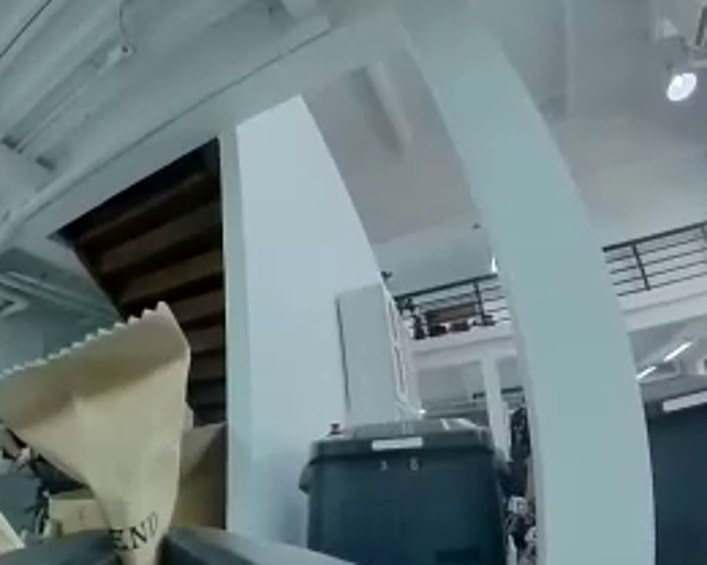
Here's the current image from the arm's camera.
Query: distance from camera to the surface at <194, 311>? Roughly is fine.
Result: Approximately 2.6 m
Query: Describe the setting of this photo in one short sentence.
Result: It is an indoor space with a high white ceiling, pale pillars and a railed upper level.
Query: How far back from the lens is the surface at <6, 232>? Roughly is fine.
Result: Approximately 1.9 m
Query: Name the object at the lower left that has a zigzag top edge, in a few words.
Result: A brown paper bag
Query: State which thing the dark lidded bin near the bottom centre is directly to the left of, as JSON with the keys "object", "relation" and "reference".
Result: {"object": "dark lidded bin", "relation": "left of", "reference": "pale pillar"}
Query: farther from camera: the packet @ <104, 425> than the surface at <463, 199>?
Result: No
